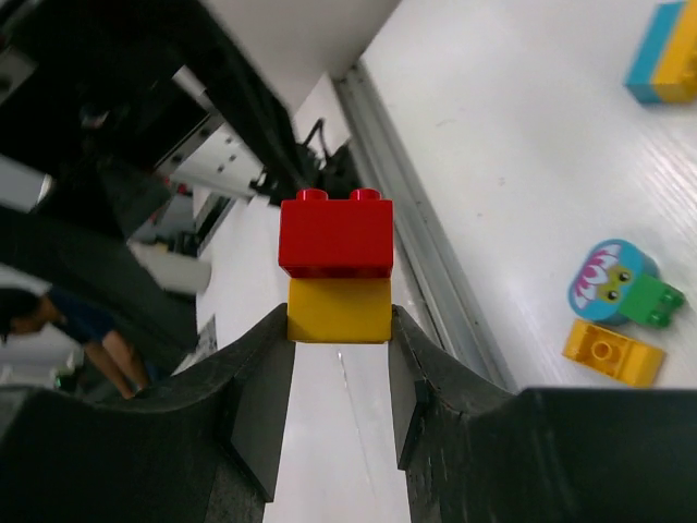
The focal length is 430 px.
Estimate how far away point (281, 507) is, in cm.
59.7
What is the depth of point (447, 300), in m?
0.464
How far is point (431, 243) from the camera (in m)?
0.498
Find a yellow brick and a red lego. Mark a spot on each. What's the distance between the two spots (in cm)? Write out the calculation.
Yellow brick: at (330, 311), depth ≈ 12.8 cm
Red lego: at (332, 239), depth ≈ 11.7 cm
Offset across the image ≈ 2.1 cm
Depth offset = 12.8 - 11.7 = 1.1 cm
Total distance = sqrt(offset across the image^2 + depth offset^2) = sqrt(2.1^2 + 1.1^2) = 2.4 cm
